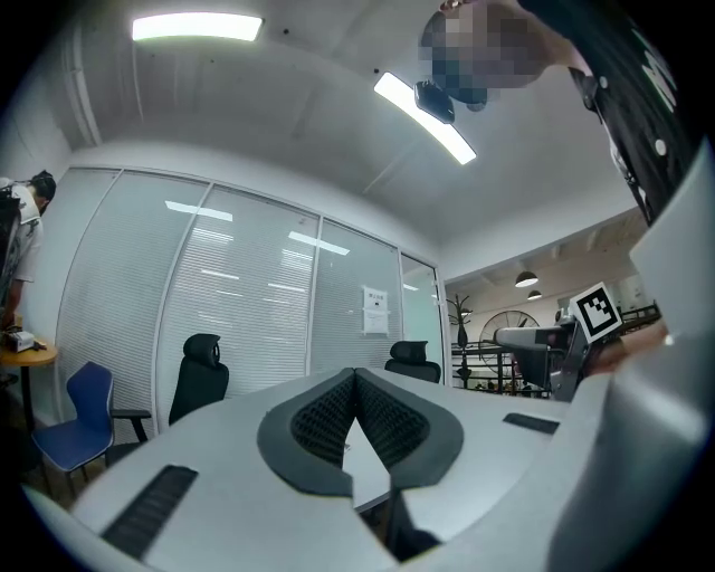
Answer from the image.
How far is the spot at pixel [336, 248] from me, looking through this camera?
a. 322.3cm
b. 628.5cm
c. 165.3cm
c
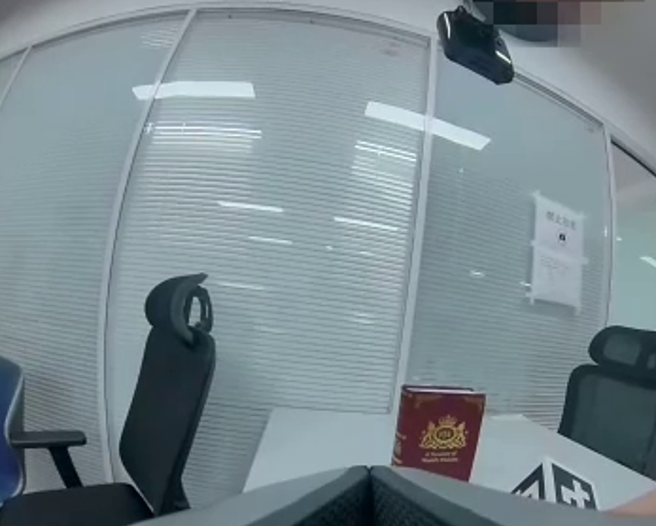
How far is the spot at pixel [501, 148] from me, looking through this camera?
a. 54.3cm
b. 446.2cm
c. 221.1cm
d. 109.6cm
d
